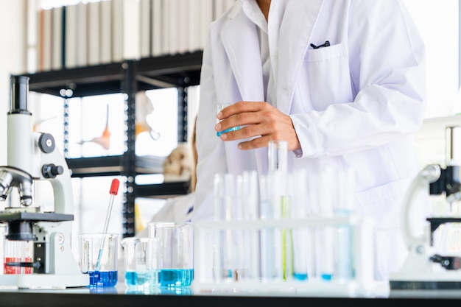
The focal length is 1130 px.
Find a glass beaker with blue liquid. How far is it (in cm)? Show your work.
Location: (174, 252)
Edge pixels: (169, 222), (178, 286)
Size in the image = sqrt((178 - 169)^2 + (286 - 222)^2) = 65 px
Actual size: about 9.2 cm
Depth = focal length * actual size / size in the image = 1130 * 9.2 / 65 = 159.9 cm
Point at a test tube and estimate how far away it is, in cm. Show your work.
Location: (281, 203)
Edge pixels: (277, 140), (287, 278)
Size in the image = sqrt((287 - 277)^2 + (278 - 140)^2) = 138 px
Actual size: about 17.4 cm
Depth = focal length * actual size / size in the image = 1130 * 17.4 / 138 = 142.5 cm
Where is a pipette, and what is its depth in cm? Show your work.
Location: (107, 219)
Edge pixels: (96, 270), (115, 178)
Size in the image = sqrt((115 - 96)^2 + (270 - 178)^2) = 94 px
Actual size: about 14.3 cm
Depth = focal length * actual size / size in the image = 1130 * 14.3 / 94 = 171.9 cm
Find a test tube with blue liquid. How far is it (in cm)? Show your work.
Location: (327, 230)
Edge pixels: (325, 166), (325, 280)
Size in the image = 280 - 166 = 114 px
Actual size: about 13.9 cm
Depth = focal length * actual size / size in the image = 1130 * 13.9 / 114 = 137.8 cm
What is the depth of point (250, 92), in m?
1.931
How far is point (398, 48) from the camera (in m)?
1.789
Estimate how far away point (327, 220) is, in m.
1.360
